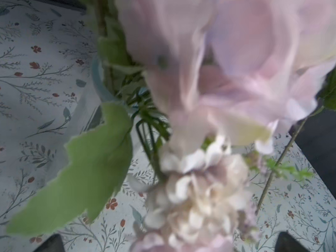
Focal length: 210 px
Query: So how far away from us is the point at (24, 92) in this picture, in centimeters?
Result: About 33 cm
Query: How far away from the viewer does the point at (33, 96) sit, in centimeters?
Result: About 33 cm
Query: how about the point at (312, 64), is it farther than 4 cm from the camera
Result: Yes
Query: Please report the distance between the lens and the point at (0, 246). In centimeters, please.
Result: About 22 cm
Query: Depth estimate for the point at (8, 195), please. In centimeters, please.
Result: About 25 cm
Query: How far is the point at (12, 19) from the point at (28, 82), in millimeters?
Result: About 143 mm
